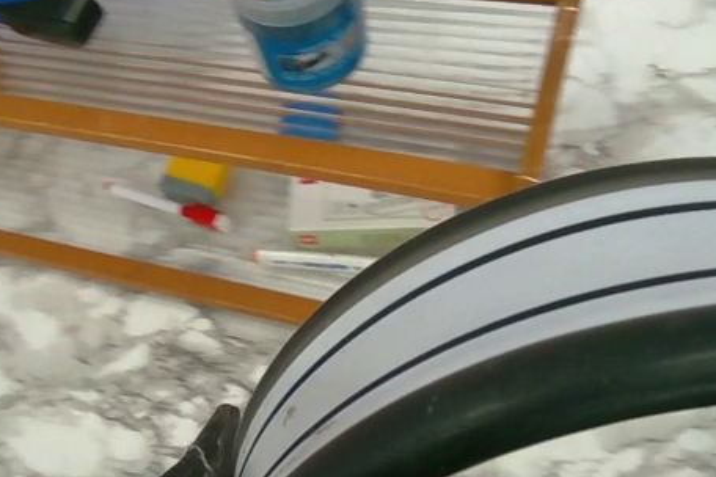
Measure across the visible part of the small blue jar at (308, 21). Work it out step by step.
True size ≈ 6.2 cm
Opposite edges: (241, 21), (363, 21)
Apparent size = 363 - 241 = 122 px
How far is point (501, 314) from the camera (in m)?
0.072
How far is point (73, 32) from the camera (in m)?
0.401
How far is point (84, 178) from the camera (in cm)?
57.4
